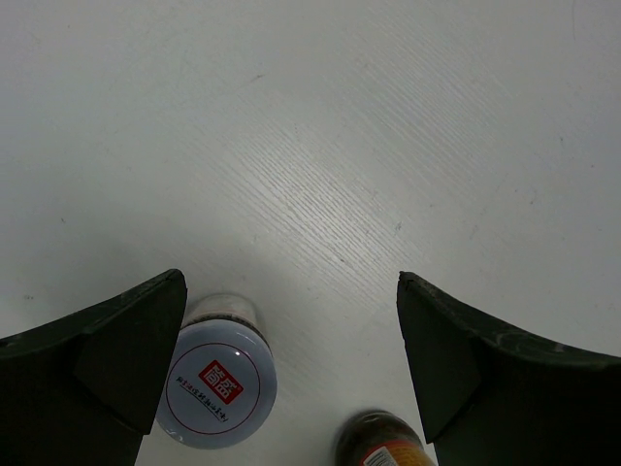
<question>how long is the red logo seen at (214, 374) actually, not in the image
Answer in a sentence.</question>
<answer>The longest side of the red logo seen at (214, 374) is approximately 2.1 centimetres.</answer>
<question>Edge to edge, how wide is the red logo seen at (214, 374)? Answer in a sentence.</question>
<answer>The breadth of the red logo seen at (214, 374) is about 1.1 centimetres.</answer>
